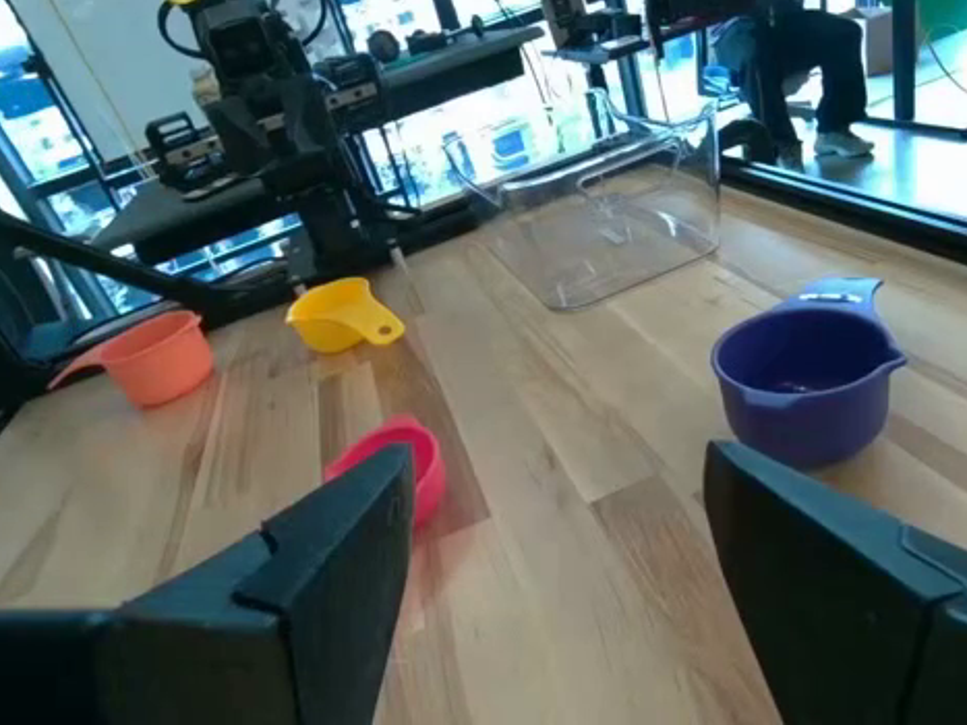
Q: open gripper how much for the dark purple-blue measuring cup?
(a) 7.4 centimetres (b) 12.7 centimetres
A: (a) 7.4 centimetres
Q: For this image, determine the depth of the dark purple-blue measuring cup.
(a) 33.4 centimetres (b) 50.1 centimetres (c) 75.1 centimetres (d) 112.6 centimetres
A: (a) 33.4 centimetres
